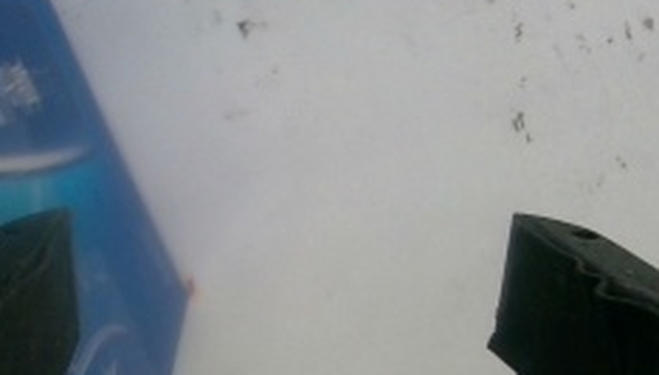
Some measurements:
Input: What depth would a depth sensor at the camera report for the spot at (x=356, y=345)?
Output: 33.8 centimeters
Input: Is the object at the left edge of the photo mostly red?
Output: No, the object at the left edge is mostly blue.
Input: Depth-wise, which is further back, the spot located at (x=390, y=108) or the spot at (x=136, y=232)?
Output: the spot located at (x=390, y=108)
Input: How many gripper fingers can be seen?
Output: Two
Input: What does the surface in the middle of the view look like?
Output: Whitish with scattered dark marks
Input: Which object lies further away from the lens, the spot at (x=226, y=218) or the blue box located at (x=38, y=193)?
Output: the spot at (x=226, y=218)
